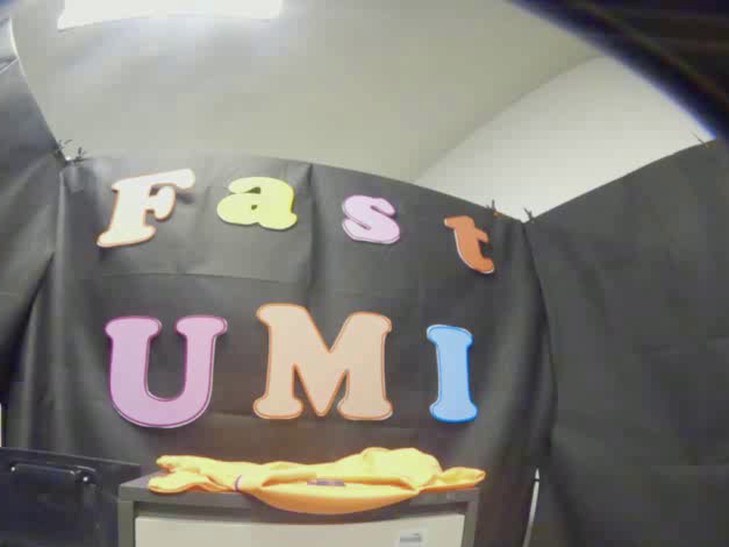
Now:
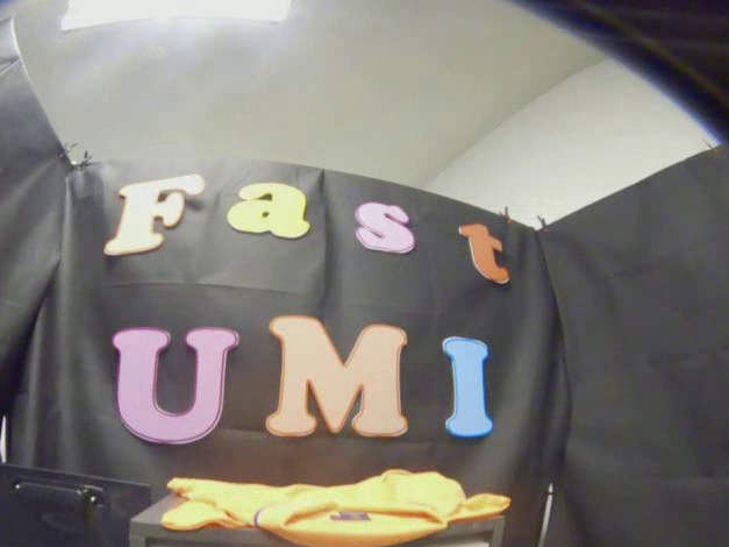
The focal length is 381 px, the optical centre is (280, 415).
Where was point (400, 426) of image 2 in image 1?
[385, 410]
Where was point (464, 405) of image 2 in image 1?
[448, 390]
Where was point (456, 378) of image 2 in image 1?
[440, 364]
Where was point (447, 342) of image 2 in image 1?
[431, 330]
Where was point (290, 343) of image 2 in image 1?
[276, 330]
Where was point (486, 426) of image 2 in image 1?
[471, 411]
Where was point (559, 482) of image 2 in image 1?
[546, 469]
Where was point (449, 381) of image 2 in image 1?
[433, 367]
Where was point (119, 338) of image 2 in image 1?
[111, 326]
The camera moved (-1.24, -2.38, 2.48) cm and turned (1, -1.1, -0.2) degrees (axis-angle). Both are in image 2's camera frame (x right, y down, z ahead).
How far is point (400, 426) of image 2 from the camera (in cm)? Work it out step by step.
Match in image 1: (385, 410)
Lens distortion: small
With the camera's turn undone = (385, 410) rotated by (-1, 1.1, 0.2) degrees = (393, 417)
Disparity in y = 417 - 426 = -9 px, too small to triangulate
Depth ~ 84.9 cm
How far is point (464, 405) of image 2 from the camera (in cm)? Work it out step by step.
Match in image 1: (448, 390)
Lens distortion: too large to triangulate
Depth ~ 86.9 cm
